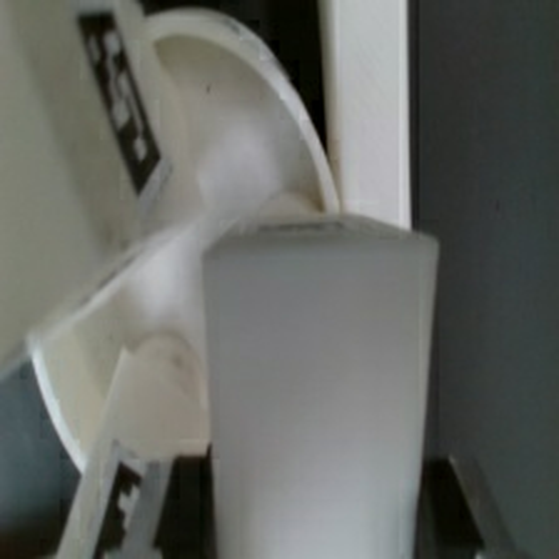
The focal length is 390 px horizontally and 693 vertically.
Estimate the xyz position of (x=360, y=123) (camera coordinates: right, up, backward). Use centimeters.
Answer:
(2.3, 2.5, -11.5)

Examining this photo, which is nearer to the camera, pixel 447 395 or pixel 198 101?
pixel 198 101

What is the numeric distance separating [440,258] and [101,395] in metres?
0.14

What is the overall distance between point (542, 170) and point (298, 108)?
104 millimetres

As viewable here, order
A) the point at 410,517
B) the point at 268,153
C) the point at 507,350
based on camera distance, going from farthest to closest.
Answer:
the point at 507,350, the point at 268,153, the point at 410,517

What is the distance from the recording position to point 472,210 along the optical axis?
0.16 m

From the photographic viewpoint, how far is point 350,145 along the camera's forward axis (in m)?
0.12

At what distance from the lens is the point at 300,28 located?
137mm

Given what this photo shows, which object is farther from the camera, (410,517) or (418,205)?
(418,205)

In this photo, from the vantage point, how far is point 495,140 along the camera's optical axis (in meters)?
0.15

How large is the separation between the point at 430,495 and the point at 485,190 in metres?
0.10

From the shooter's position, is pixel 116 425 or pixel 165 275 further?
pixel 165 275

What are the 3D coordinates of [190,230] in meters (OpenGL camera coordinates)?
(-0.034, 0.009, -0.145)

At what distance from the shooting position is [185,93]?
13.1 cm

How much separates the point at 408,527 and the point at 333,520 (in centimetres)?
1.5

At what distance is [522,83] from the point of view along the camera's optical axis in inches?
5.75

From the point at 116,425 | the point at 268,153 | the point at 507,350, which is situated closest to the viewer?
the point at 116,425

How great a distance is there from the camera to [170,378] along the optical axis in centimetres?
13.4

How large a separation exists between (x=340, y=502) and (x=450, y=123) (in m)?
0.10

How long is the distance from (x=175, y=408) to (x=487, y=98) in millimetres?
128

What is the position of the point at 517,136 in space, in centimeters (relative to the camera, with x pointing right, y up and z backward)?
(8.9, 3.0, -15.0)

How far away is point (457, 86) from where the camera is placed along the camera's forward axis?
0.14 meters

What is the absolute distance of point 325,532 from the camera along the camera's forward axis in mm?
76
